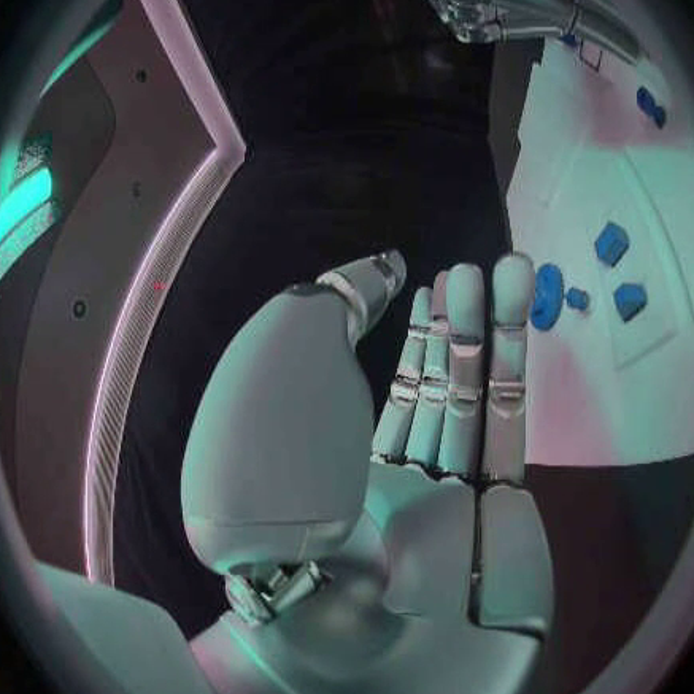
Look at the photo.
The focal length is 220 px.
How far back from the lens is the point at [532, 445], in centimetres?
17.0 cm
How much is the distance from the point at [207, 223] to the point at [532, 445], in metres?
1.565 m
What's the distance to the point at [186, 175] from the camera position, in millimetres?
977 mm
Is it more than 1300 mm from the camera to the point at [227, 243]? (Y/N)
N
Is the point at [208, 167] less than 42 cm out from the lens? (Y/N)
N
